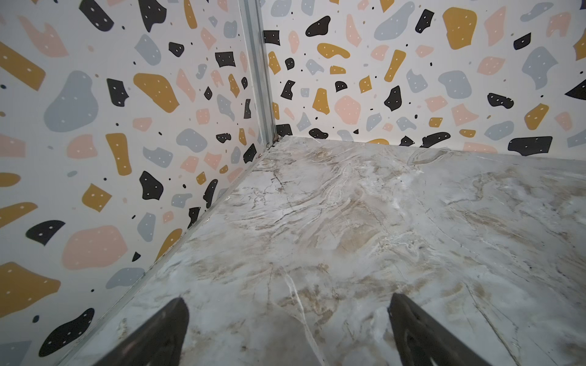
In terms of depth, which comes first from the camera: point (248, 97) or point (352, 194)? point (352, 194)
How far from the camera would you say point (363, 346) is, in inches? 6.8
How far is point (318, 71) to point (320, 64), in inches? 0.5
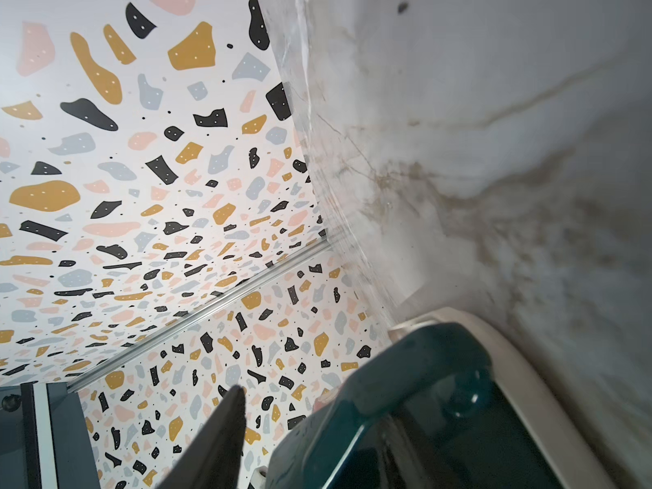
In terms of depth, which comes first from the camera: point (268, 324) or point (76, 273)? point (76, 273)
How far from the camera would you say point (481, 231) is, in inches? 3.5
How far is point (443, 153) to point (481, 231), in inches? 1.0
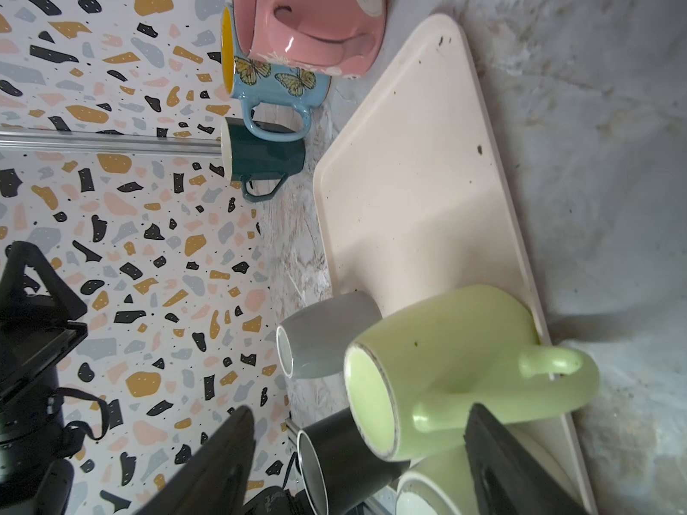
In terms of depth, which comes first from the camera: point (90, 240) or point (484, 411)? point (484, 411)
How far from the camera would you say point (604, 121) is, in inches? 5.3
How far is point (153, 309) to point (90, 240), in inches? 7.8
